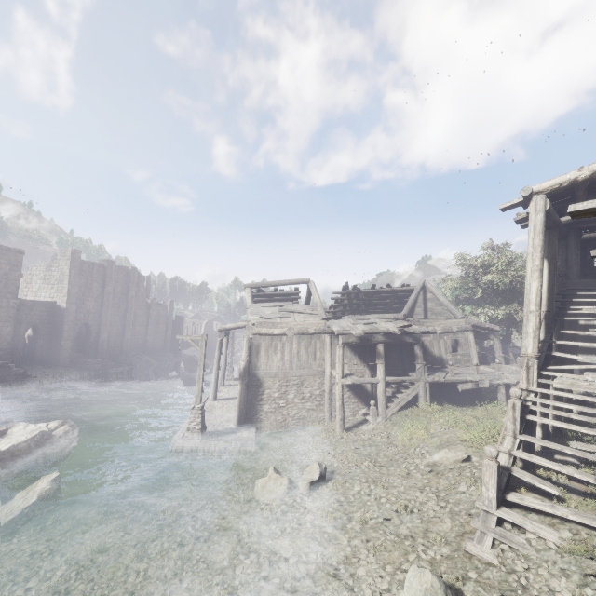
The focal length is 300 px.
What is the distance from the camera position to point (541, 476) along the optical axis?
27.3 ft

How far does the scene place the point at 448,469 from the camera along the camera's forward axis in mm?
9883

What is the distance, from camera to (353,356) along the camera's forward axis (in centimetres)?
1830

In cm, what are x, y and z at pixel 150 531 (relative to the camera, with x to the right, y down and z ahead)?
(-432, 683, 873)

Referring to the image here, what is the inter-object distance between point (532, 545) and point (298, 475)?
7416 mm

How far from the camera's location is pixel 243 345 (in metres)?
17.5

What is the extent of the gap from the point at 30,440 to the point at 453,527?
1514 centimetres

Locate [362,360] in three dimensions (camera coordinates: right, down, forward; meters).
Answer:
(3.98, 3.87, 18.33)

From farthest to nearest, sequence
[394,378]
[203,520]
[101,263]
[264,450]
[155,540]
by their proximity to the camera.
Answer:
[101,263] > [394,378] > [264,450] > [203,520] > [155,540]

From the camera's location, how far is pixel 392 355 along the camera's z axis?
1864cm

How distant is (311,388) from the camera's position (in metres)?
17.8

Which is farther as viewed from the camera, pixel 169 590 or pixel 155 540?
pixel 155 540

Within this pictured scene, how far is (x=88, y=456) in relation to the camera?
46.4 feet

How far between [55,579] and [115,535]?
1647mm

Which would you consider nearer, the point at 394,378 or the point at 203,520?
the point at 203,520

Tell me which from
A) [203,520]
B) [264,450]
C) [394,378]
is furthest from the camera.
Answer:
[394,378]

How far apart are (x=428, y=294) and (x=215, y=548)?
21.1 m

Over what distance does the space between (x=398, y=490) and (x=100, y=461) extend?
13.1 metres

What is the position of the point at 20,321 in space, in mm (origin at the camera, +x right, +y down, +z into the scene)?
(-26627, 2282, 28641)

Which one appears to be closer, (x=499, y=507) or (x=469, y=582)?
(x=469, y=582)

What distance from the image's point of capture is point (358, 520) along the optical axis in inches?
318

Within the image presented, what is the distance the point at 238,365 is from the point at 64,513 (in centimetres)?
2344

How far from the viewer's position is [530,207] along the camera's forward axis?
971cm
